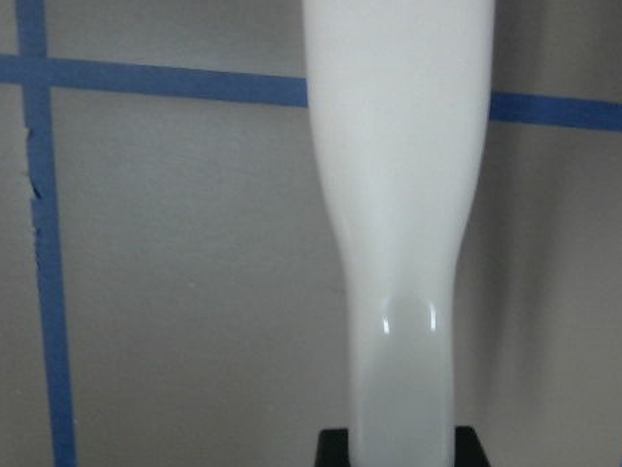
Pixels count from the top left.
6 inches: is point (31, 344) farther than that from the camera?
yes
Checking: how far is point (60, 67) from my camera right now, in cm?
22.2 centimetres
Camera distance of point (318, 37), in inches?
4.7 inches
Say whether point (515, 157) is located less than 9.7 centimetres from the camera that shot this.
no
